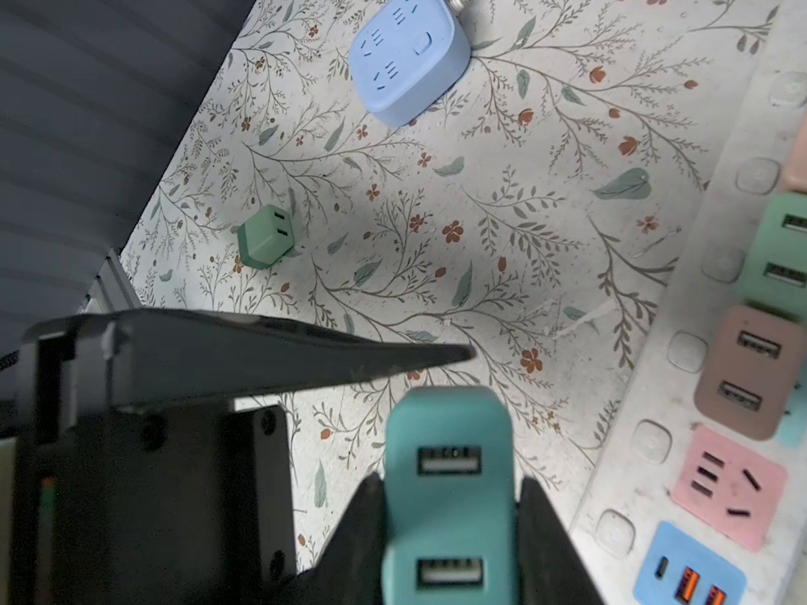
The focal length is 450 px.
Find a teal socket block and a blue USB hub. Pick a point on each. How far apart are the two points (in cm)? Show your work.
Teal socket block: at (451, 576), depth ~ 8.2 cm
Blue USB hub: at (412, 49), depth ~ 35.6 cm
Gap across the image ~ 20.7 cm
Depth gap = 35.6 - 8.2 = 27.4 cm
Total distance = sqrt(gap across the image**2 + depth gap**2) = sqrt(20.7**2 + 27.4**2) = 34.3 cm
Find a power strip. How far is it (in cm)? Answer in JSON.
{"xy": [663, 438], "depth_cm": 20.1}
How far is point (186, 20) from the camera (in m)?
0.57
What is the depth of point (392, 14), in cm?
38.1
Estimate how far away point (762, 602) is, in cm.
17.1
